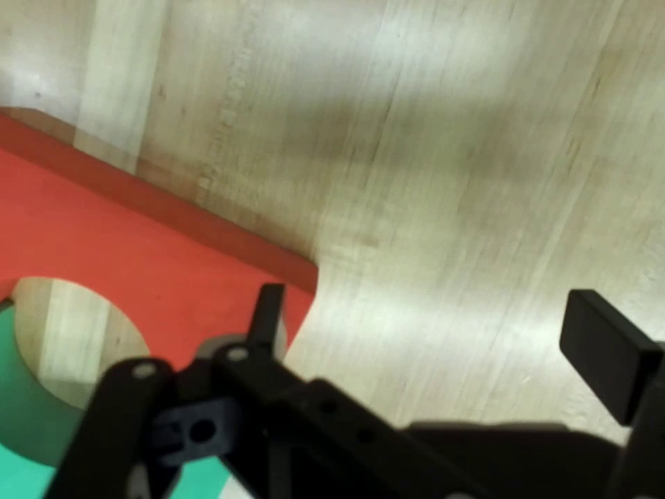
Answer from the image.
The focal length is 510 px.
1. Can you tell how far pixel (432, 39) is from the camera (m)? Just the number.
0.191
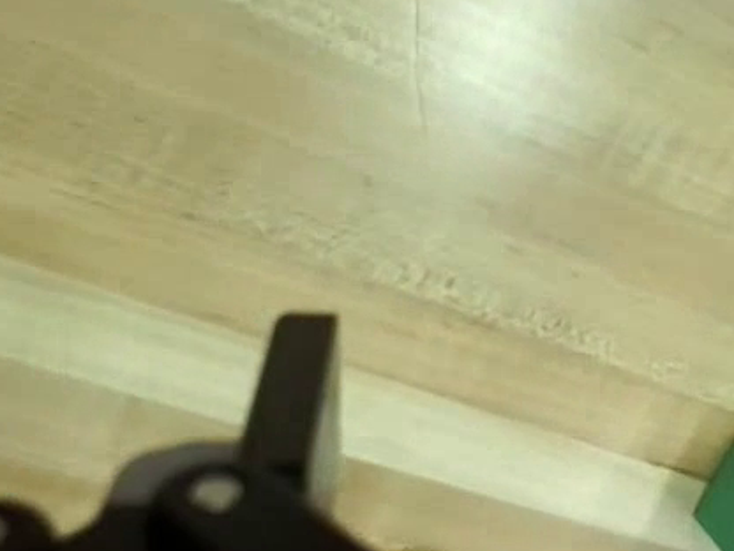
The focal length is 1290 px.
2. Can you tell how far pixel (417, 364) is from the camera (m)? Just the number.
0.367
